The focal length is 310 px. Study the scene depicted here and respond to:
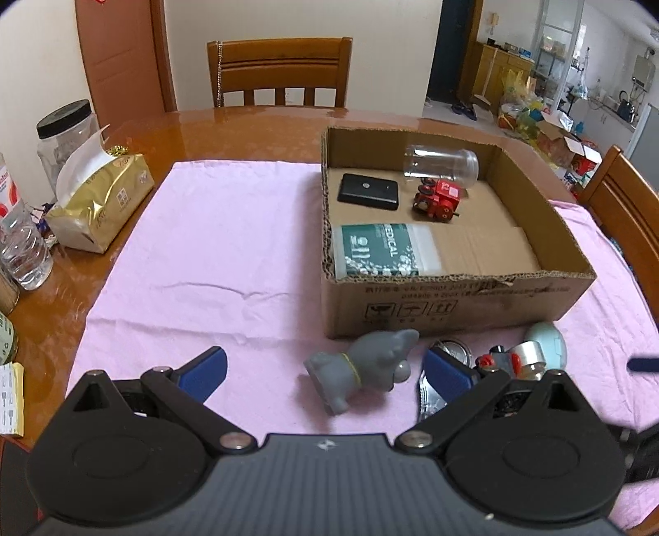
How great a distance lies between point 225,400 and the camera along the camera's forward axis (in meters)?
0.206

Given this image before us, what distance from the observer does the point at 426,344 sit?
9.57 inches

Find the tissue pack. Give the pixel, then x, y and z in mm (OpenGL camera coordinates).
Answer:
(101, 202), at (-253, 84, -271)

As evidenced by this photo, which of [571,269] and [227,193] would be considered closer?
[571,269]

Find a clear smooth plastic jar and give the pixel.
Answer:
(443, 163)

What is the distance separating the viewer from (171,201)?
346 mm

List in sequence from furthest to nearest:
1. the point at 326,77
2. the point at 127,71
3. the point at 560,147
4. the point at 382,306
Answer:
the point at 560,147 > the point at 127,71 > the point at 326,77 > the point at 382,306

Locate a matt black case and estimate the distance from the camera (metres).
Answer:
[369,192], 0.333 metres

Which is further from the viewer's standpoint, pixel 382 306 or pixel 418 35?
pixel 418 35

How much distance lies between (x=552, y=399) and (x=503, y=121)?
3677mm

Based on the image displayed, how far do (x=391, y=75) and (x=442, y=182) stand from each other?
184.5 centimetres

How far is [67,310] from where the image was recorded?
239 millimetres

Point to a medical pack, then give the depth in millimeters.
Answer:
(383, 250), 232 millimeters

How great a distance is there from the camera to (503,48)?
7.962 ft

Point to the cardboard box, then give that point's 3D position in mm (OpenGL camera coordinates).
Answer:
(457, 297), at (94, -14, -205)

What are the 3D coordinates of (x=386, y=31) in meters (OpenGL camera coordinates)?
(0.379, 1.530, -1.430)

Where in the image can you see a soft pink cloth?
(214, 248)

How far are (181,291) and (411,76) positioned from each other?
207.3 centimetres

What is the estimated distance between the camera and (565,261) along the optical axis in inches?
9.55

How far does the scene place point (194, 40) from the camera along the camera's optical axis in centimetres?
143.3

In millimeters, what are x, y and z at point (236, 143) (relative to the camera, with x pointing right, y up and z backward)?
(-145, 216, -448)

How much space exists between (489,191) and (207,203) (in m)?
0.377

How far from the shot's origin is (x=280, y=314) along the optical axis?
0.837 ft
